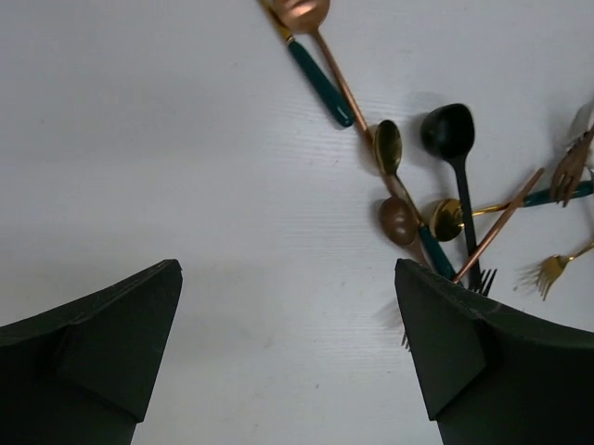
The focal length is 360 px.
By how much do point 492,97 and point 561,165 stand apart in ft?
0.308

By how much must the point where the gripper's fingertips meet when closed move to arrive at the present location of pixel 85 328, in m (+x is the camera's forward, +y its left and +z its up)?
(-0.063, 0.045, -0.008)

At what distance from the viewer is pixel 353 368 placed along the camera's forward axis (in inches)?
13.52

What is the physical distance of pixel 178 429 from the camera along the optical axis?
322mm

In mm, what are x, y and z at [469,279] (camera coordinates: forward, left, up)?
(345, -162, -50)

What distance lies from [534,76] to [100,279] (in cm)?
42.9

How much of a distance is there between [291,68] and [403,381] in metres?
0.308

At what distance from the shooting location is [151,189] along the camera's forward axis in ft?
0.967

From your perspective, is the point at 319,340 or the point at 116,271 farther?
the point at 319,340

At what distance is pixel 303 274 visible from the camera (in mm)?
324

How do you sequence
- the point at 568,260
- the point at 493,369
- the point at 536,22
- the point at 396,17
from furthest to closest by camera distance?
the point at 568,260 → the point at 536,22 → the point at 396,17 → the point at 493,369

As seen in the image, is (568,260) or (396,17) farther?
(568,260)

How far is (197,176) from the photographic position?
0.299 m

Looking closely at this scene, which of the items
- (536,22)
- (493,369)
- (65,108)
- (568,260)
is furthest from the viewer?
(568,260)

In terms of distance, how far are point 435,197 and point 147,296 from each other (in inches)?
11.21

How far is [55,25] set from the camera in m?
0.269

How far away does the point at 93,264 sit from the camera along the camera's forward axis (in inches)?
11.57

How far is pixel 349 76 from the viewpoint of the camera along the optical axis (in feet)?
1.019

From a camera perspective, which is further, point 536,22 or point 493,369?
point 536,22

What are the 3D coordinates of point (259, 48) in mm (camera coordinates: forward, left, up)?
(296, 33, 147)

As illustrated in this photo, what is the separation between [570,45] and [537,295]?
0.800 feet

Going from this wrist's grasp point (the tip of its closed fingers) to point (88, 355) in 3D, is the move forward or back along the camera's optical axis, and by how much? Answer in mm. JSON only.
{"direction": "back", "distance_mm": 62}

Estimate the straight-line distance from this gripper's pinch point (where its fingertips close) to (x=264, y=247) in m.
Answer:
0.168

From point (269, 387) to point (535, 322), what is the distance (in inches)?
11.48

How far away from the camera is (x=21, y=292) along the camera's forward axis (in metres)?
0.287

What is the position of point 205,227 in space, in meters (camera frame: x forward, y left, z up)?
(0.305, 0.079, 0.000)

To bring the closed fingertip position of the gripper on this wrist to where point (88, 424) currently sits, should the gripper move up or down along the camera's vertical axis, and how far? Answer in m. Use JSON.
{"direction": "down", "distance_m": 0.032}
